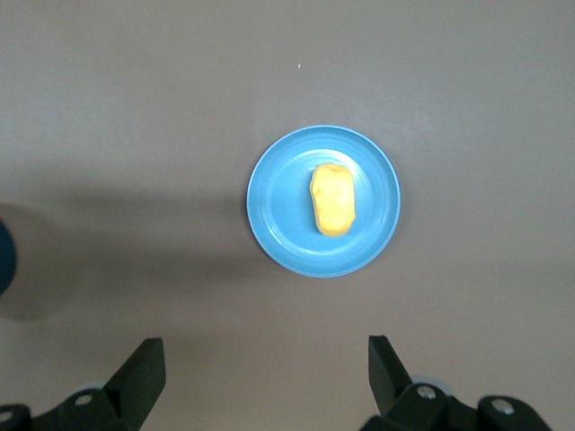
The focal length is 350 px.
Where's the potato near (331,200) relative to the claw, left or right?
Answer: For the potato near (331,200), it's right.
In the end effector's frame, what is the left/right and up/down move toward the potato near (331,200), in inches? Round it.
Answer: Go 3 inches to the right and 2 inches up.
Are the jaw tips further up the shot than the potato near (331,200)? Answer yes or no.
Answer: No.
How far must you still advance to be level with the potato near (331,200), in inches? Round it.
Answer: 10 inches in the pointing direction.
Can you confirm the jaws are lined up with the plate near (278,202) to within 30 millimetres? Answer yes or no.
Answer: No.
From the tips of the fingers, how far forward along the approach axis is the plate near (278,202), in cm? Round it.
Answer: Something like 31 centimetres.
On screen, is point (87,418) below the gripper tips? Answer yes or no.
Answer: Yes.
